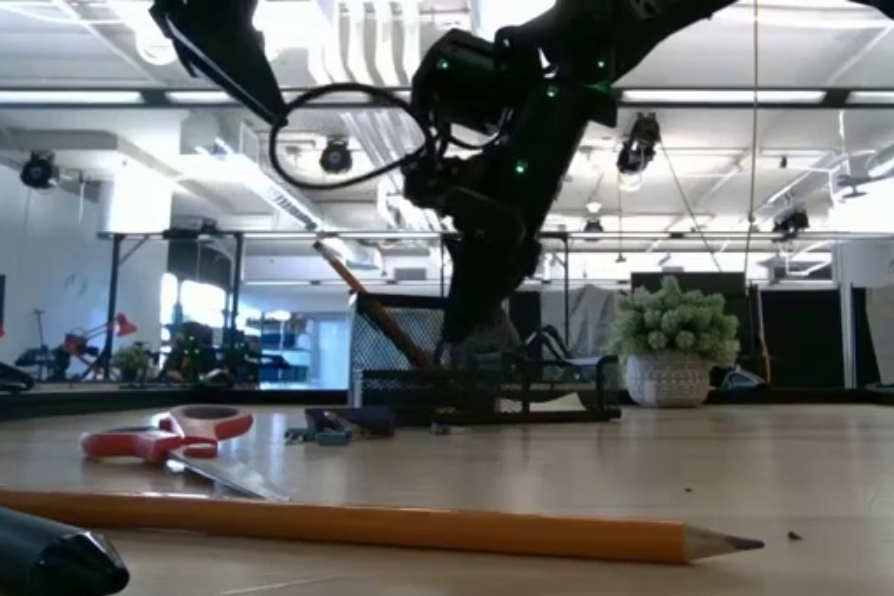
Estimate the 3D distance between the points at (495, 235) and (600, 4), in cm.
19.6
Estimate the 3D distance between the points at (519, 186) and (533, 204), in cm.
1.7
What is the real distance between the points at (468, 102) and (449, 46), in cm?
4.7
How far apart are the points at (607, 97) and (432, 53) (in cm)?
13.6
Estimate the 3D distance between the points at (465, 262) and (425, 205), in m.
0.082
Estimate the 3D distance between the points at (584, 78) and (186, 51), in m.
0.307
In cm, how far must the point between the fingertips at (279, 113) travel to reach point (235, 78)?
3.9
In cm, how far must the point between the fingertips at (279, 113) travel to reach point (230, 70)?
4.3
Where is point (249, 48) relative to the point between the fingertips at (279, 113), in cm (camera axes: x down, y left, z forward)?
-3.1, 0.6, -3.4
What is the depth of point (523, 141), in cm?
41.5
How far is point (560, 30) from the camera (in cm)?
40.9
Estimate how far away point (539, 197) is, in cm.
42.1
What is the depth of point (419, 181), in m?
0.420
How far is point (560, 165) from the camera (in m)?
0.426
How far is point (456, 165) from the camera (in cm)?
41.3
